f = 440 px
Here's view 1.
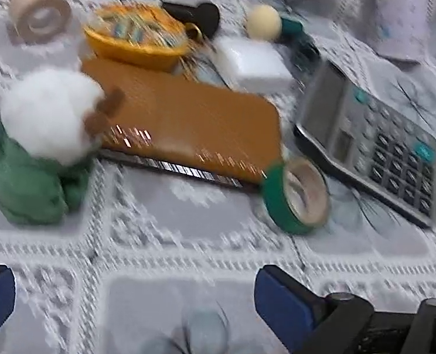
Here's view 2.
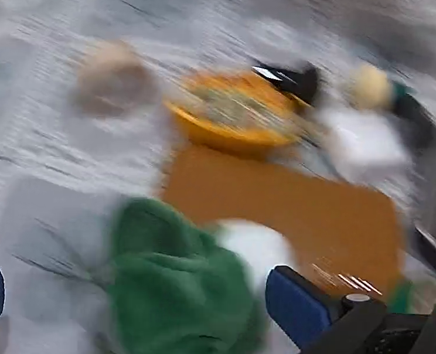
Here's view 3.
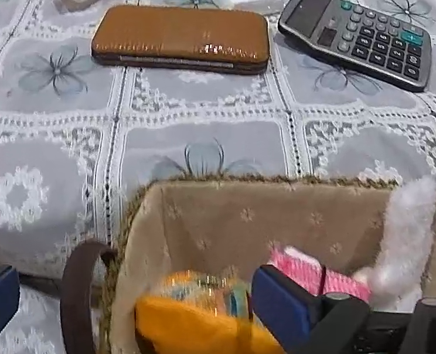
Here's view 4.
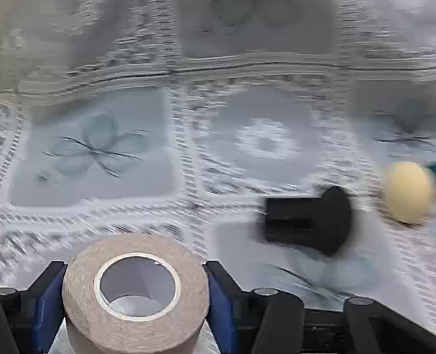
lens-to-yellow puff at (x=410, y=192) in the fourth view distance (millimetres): 248
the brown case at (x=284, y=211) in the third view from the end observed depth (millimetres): 240
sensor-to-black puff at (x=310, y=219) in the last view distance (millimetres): 234
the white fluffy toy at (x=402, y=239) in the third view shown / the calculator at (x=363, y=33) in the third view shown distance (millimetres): 217
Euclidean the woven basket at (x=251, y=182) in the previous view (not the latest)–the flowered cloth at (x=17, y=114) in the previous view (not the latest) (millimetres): 186
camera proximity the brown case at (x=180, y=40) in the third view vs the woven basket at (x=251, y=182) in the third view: woven basket
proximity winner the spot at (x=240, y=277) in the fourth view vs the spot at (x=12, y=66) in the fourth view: spot at (x=240, y=277) in the fourth view
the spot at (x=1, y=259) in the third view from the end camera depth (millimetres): 201
